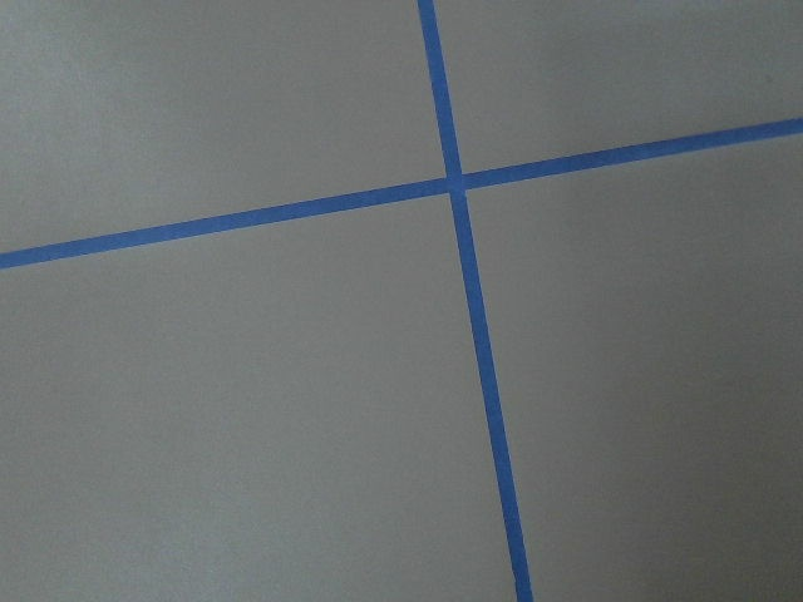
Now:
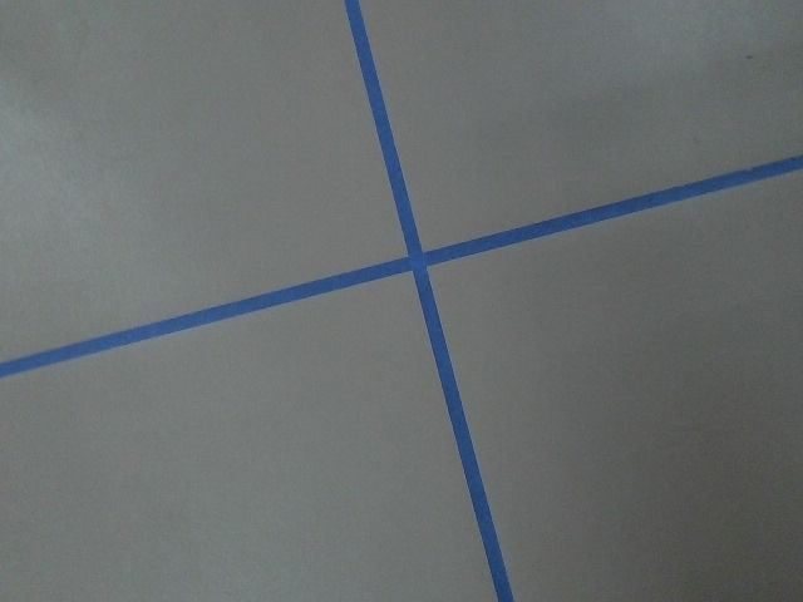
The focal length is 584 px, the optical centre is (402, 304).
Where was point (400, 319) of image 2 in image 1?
[432, 243]
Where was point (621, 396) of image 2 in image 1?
[655, 343]
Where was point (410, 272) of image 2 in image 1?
[447, 194]
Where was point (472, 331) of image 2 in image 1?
[506, 262]
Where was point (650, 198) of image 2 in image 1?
[709, 136]
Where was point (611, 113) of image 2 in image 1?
[678, 39]
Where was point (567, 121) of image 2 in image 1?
[630, 43]
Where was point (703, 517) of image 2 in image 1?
[724, 471]
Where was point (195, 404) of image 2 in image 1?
[206, 315]
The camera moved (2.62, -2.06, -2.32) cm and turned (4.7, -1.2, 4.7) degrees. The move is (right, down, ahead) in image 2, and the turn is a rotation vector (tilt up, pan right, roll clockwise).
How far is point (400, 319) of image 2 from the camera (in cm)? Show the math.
Match in image 1: (432, 243)
Lens distortion: small
Without the rotation = (432, 243) rotated by (-4.7, 1.2, -4.7) degrees = (441, 288)
Disparity in x = 441 - 400 = 41 px
Pixels from centre = 441 - 402 = 39 px
Depth = (focal length * move right - pixels from centre * move ahead) / disparity = (584 * 2.62 - 39 * (-2.32)) / 41 = (1530.08 - (-90.48)) / 41 = 1620.56 / 41 = 39.5 cm
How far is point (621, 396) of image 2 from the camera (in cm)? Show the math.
Match in image 1: (655, 343)
Lens distortion: small
Without the rotation = (655, 343) rotated by (-4.7, 1.2, -4.7) degrees = (676, 370)
Disparity in x = 676 - 621 = 55 px
Pixels from centre = 676 - 402 = 274 px
Depth = (focal length * move right - pixels from centre * move ahead) / disparity = (584 * 2.62 - 274 * (-2.32)) / 55 = (1530.08 - (-635.68)) / 55 = 2165.76 / 55 = 39.4 cm
